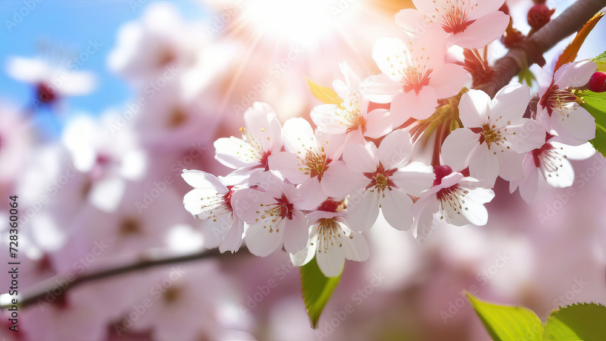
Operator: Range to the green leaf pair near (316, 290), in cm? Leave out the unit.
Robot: 16.6
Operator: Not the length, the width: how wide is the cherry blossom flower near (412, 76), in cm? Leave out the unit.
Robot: 3.3
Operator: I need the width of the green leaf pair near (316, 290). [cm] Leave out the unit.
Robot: 1.3
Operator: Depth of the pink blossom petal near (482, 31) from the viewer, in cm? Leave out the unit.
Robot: 13.6
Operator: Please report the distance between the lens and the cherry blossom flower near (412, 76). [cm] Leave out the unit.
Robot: 13.4
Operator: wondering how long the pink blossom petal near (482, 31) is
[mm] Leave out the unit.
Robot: 20
